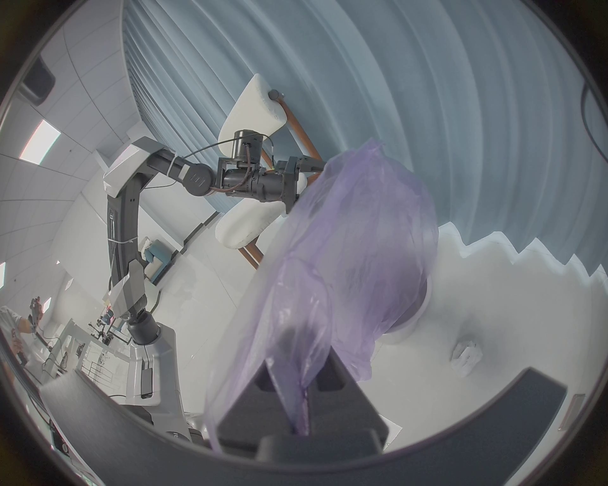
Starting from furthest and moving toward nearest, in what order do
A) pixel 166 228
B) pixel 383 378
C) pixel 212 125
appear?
pixel 166 228, pixel 212 125, pixel 383 378

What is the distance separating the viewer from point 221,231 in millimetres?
432

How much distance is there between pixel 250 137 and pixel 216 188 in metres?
0.117

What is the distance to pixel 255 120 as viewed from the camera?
48.7 centimetres

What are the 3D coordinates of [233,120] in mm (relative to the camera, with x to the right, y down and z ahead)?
(-289, -509, 542)

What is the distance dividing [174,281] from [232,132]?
2432mm

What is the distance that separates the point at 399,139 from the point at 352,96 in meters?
0.202

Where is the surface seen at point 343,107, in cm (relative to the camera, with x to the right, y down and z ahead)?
(12.6, -42.8, 41.0)

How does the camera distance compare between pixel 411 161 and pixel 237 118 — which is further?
pixel 237 118

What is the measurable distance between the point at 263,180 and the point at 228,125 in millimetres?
546

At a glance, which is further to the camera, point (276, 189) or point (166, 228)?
point (166, 228)

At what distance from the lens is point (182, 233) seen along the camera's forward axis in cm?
278.2

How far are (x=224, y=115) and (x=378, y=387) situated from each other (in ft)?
4.411

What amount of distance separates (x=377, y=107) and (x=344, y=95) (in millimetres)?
109

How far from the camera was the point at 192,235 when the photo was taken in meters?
2.900

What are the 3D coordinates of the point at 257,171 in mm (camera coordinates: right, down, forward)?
(-85, -132, 280)

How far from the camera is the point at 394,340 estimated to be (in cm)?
41.4

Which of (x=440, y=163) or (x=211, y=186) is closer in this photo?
(x=211, y=186)

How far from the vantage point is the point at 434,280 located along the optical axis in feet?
1.554

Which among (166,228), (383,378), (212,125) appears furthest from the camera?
(166,228)

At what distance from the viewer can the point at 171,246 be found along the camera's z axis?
259.6cm

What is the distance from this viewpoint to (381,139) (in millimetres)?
473

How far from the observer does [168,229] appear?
8.221 ft
